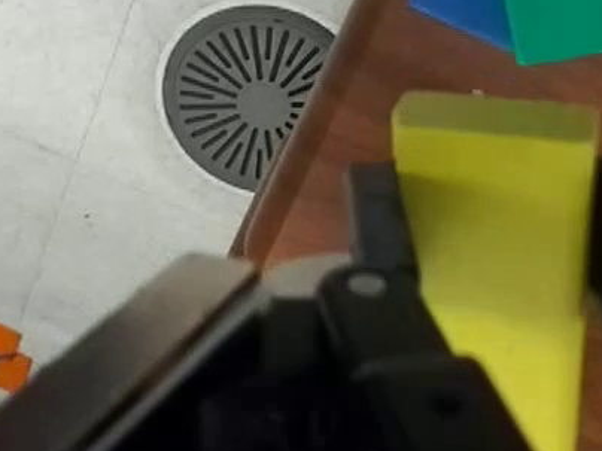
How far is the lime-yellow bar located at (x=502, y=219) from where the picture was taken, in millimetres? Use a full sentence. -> Seen from the camera, the lime-yellow bar located at (x=502, y=219) lies at a depth of 157 mm.
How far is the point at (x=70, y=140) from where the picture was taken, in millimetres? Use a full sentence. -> Seen from the camera, the point at (x=70, y=140) lies at a depth of 1201 mm.
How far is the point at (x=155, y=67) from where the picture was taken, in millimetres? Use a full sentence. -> Seen from the camera, the point at (x=155, y=67) lies at a depth of 1133 mm.
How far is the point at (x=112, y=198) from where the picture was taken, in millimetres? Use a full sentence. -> Seen from the camera, the point at (x=112, y=198) lies at a depth of 1229 mm.
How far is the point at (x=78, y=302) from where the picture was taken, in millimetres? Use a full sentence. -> Seen from the camera, the point at (x=78, y=302) lies at a depth of 1314 mm.
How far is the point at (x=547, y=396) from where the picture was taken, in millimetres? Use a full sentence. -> Seen from the camera, the point at (x=547, y=396) lies at a depth of 166 mm.
